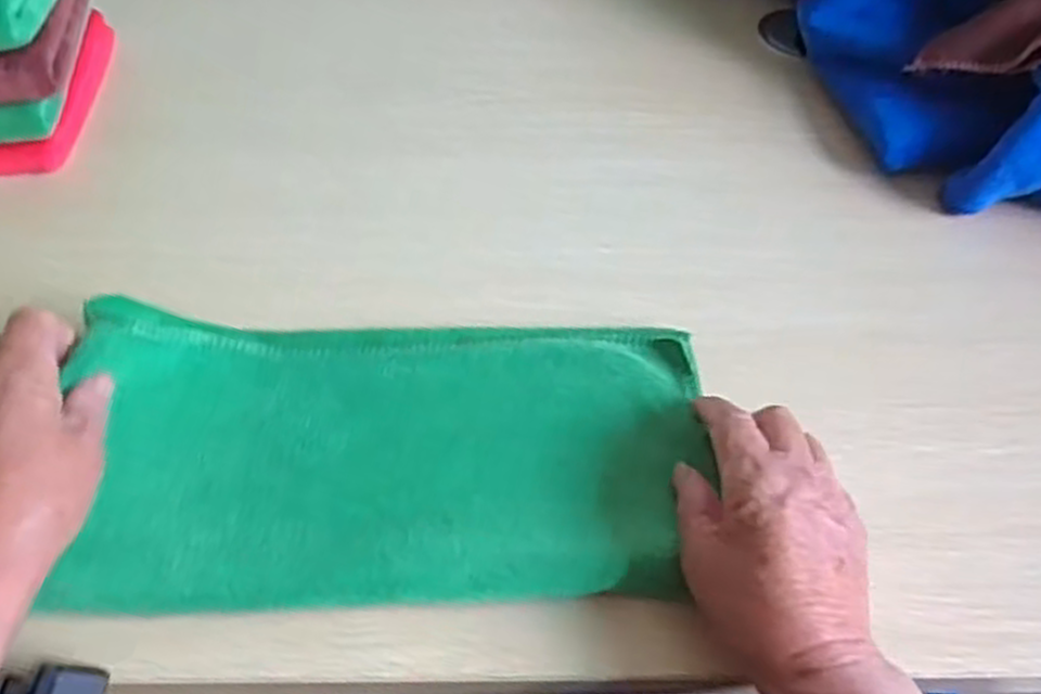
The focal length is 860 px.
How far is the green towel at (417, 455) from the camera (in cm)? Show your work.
Opposite edges: (63, 387), (702, 426)
Actual size ≈ 31.1 cm
Apparent size = √((702 - 63)² + (426 - 387)²) = 640 px
Distance from the camera = focal length · actual size / apparent size = 860 · 31.1 / 640 = 41.8 cm
